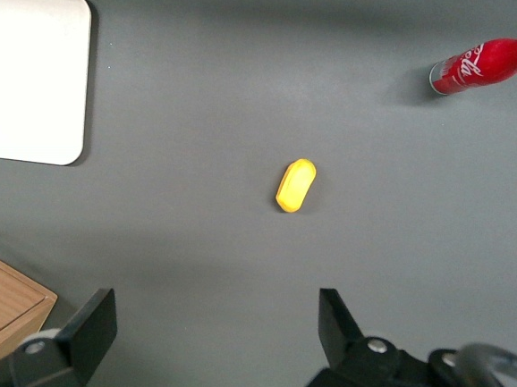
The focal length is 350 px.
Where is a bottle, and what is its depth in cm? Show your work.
Location: (487, 64)
Endpoints: (470, 49), (479, 86)
Size in the image = sqrt((479 - 470)^2 + (86 - 49)^2) = 38 px
True size: about 4.6 cm
Distance = focal length * true size / size in the image = 350 * 4.6 / 38 = 42.4 cm
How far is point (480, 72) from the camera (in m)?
0.411
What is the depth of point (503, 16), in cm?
51.1
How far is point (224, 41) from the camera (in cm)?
52.4
